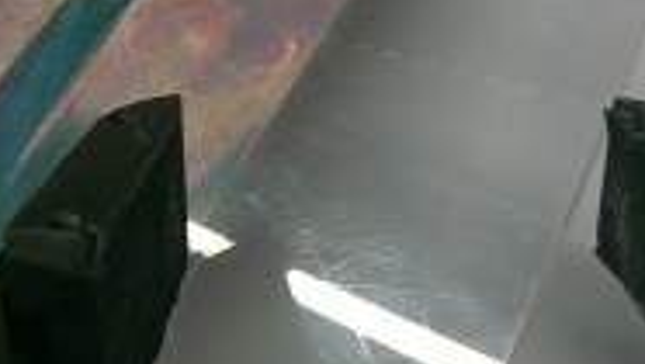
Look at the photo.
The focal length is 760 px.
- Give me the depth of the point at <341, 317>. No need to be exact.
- 120 mm
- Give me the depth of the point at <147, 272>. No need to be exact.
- 80 mm
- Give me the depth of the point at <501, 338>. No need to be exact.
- 127 mm
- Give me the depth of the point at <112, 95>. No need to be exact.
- 124 mm
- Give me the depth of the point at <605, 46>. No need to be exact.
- 139 mm
